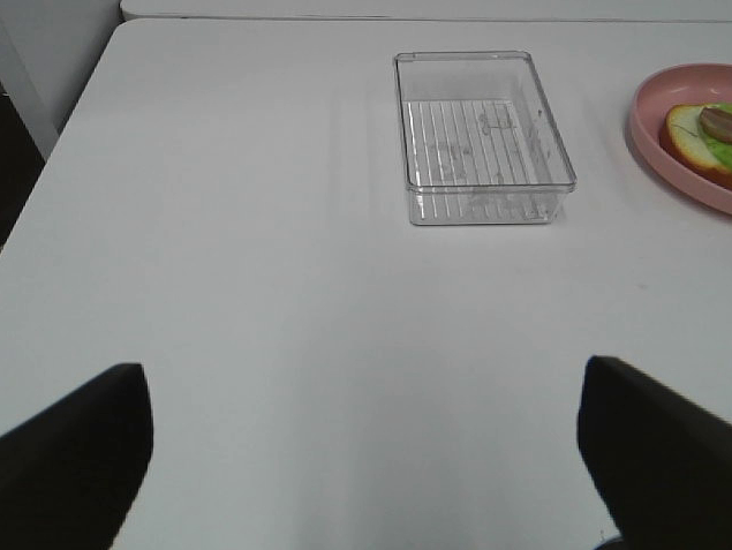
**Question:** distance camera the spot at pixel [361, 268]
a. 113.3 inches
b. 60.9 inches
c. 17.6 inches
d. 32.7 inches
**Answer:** c.

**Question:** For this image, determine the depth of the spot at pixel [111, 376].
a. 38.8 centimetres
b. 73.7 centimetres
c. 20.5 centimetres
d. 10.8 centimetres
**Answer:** d.

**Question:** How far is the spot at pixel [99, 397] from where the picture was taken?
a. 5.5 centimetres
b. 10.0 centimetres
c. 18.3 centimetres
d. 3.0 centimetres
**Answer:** b.

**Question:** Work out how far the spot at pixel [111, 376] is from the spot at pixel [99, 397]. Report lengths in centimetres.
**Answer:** 0.8 centimetres.

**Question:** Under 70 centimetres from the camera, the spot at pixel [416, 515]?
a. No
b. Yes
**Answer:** b.

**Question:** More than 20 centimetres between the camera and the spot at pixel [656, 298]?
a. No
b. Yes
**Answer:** b.

